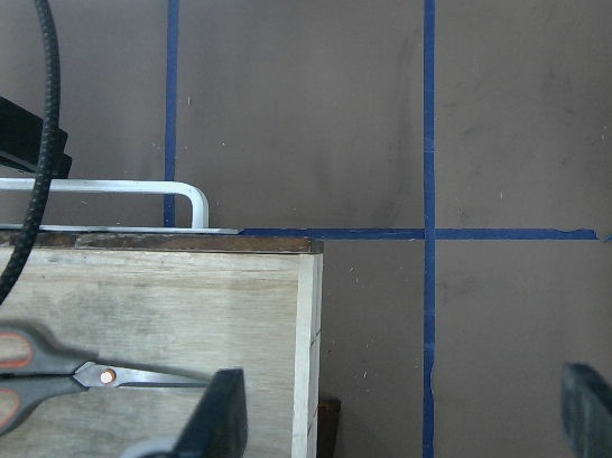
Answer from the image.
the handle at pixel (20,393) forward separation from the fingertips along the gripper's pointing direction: 18 centimetres
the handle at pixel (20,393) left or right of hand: Left
